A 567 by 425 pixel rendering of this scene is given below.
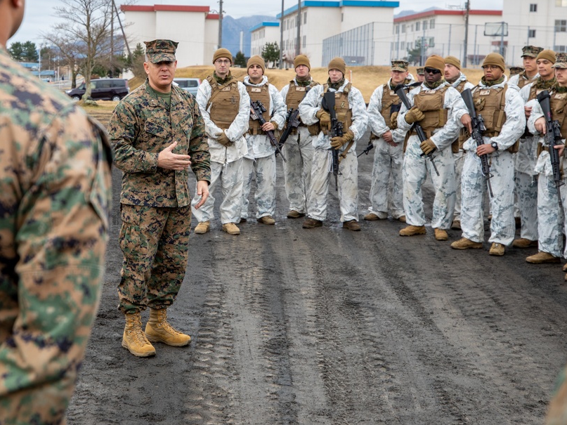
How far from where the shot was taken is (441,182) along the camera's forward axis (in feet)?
34.1

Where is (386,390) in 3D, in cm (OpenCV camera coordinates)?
(66, 115, 497)

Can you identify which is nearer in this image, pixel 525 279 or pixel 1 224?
pixel 1 224

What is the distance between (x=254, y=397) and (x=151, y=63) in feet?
8.19

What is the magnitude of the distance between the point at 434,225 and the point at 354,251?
158 centimetres

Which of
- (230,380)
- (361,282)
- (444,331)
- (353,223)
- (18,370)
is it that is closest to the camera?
(18,370)

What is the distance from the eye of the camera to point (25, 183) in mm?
1904

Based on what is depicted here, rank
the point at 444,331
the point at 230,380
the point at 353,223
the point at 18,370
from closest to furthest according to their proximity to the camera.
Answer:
the point at 18,370 → the point at 230,380 → the point at 444,331 → the point at 353,223

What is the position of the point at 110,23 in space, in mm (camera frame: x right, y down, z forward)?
(-9976, -10911, 44322)

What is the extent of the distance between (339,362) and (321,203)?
224 inches

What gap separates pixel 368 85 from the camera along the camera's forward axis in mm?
42931

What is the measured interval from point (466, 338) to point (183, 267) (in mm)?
2293

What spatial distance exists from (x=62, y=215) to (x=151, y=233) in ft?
12.0

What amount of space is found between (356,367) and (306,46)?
66375mm

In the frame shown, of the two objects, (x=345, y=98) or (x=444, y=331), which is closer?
(x=444, y=331)

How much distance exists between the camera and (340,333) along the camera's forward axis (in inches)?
243

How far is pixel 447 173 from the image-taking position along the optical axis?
10421 millimetres

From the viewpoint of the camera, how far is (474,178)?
9.72 m

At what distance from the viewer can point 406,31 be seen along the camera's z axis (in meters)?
79.0

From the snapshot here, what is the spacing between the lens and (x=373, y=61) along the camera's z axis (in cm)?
4883

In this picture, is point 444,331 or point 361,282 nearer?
point 444,331

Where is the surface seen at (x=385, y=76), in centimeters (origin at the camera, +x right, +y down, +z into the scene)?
(603, -806, 4525)

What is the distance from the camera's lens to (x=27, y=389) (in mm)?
1833
